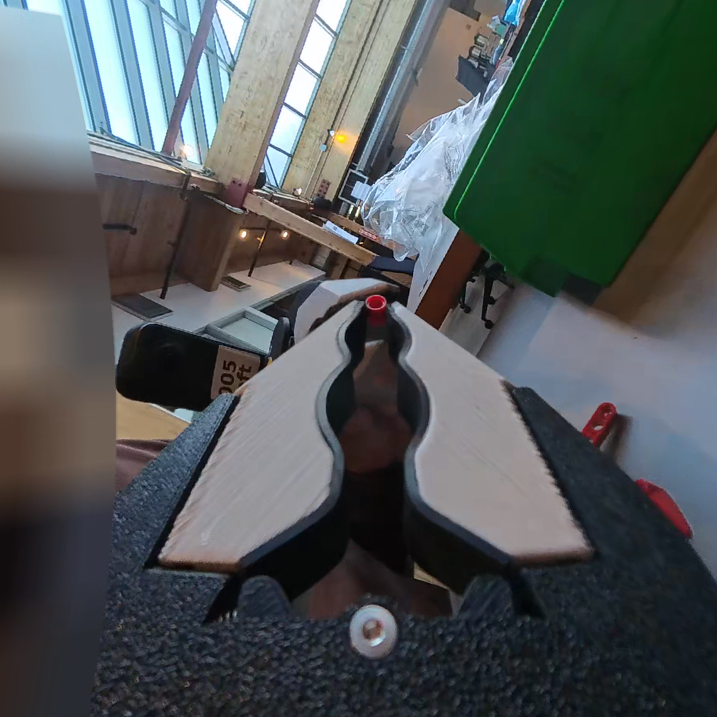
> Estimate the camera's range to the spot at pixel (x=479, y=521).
It's 6.8 centimeters away.
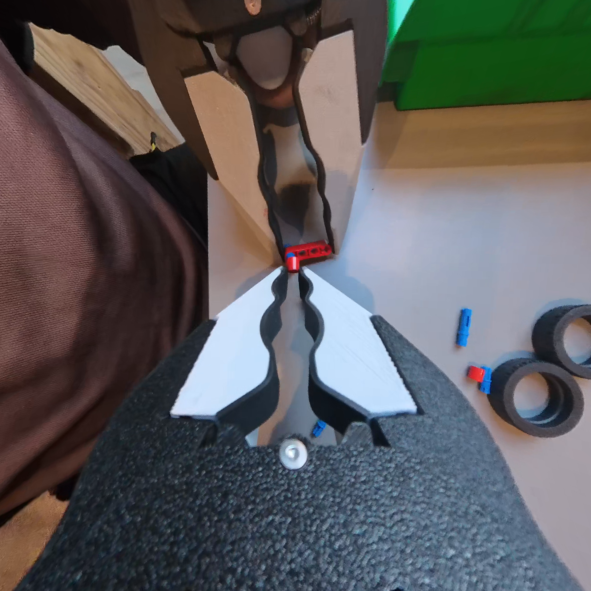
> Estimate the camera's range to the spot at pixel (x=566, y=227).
It's 15.7 centimeters away.
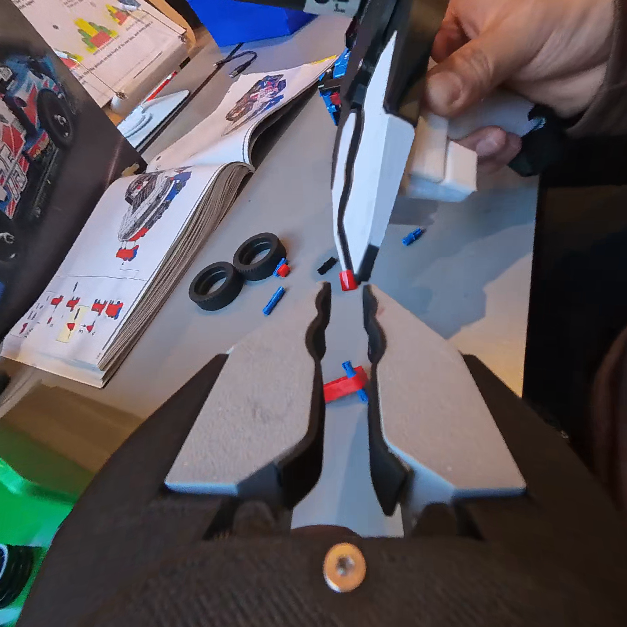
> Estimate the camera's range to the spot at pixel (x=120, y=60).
It's 58.3 centimeters away.
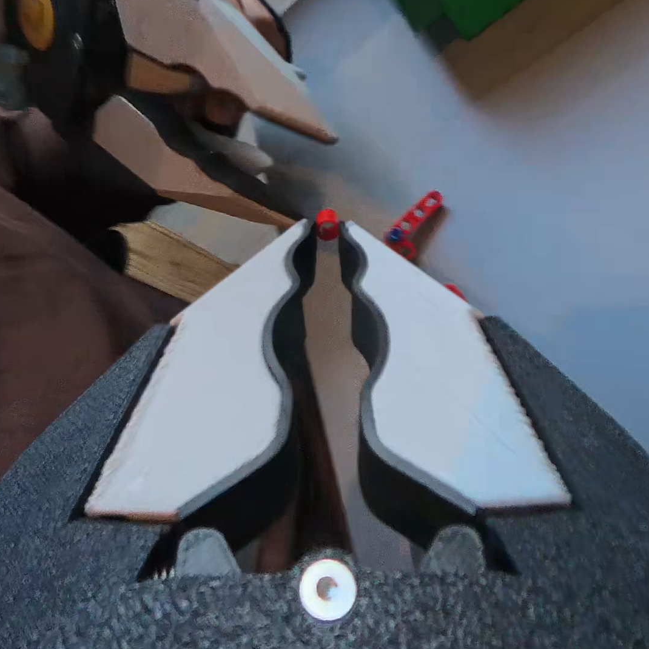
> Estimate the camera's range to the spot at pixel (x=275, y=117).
It's 14.8 centimeters away.
